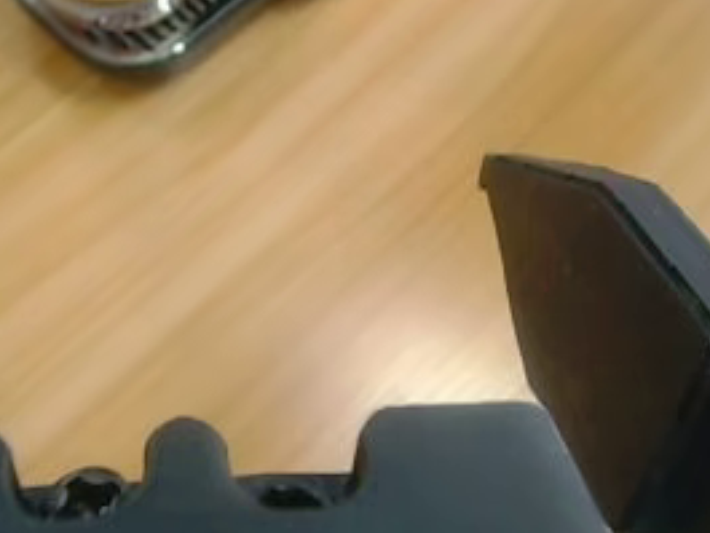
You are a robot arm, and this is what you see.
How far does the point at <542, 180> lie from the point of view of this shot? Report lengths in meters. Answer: 0.115
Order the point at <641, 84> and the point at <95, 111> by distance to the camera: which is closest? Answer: point at <95, 111>
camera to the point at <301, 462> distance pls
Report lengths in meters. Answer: 0.263
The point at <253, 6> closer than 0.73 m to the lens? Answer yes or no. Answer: Yes.
